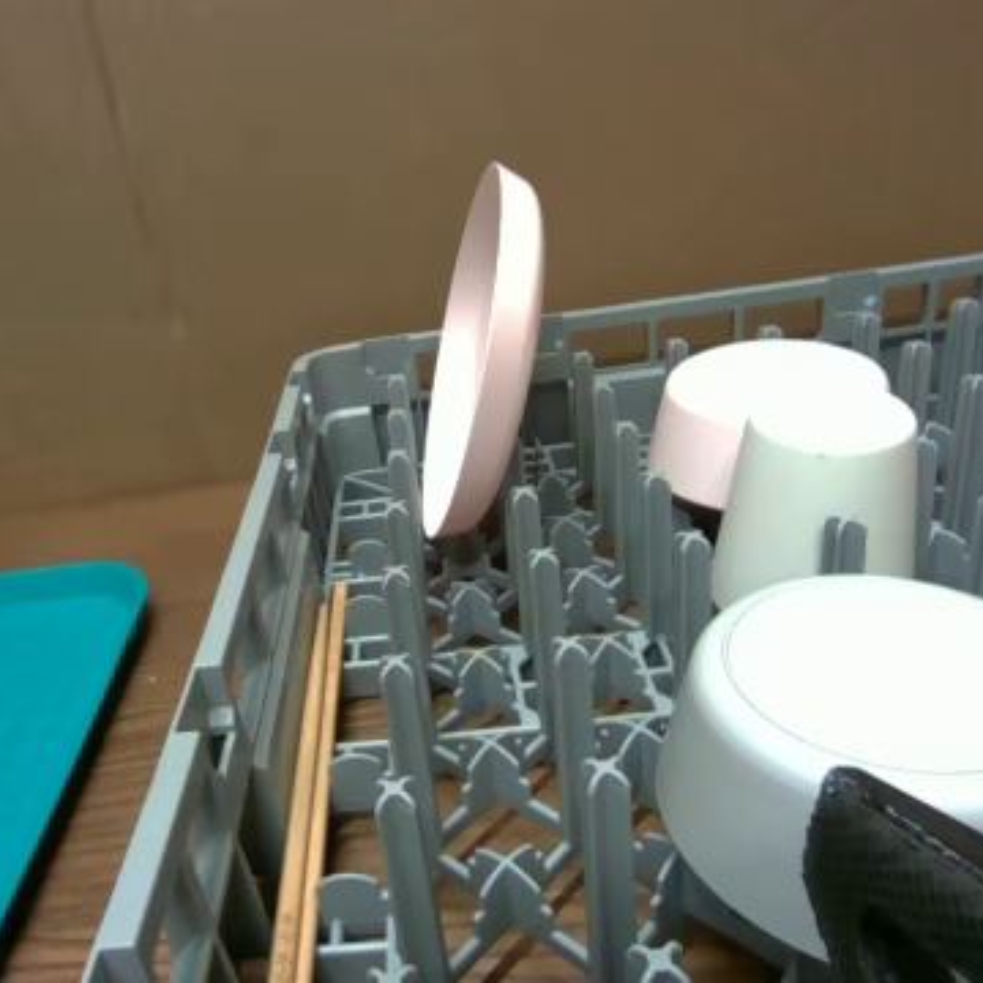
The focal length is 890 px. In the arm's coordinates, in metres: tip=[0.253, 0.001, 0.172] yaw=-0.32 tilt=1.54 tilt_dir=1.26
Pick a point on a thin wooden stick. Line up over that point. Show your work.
Thin wooden stick: pixel (304, 787)
Going straight down, the gripper lands: below the image
Error right in the image ≈ -0.052 m
Error up in the image ≈ 0.165 m
Image right, in the arm's axes = (cos(yaw), sin(yaw)) = (cos(-0.32), sin(-0.32)) = (0.949, -0.315)
Image up, in the arm's axes = (-sin(yaw), cos(yaw)) = (0.315, 0.949)
Move = error right * image right + error up * image up = -0.052 * (0.949, -0.315) + 0.165 * (0.315, 0.949) = (0.003, 0.173) m
Target = tip + move = (0.253, 0.001) + (0.003, 0.173) = (0.256, 0.174) m
Distance to move = sqrt(0.003^2 + 0.173^2) = 0.173 m
Lined up to begin with (within 0.02 m)? 0.173 >= 0.02, so no
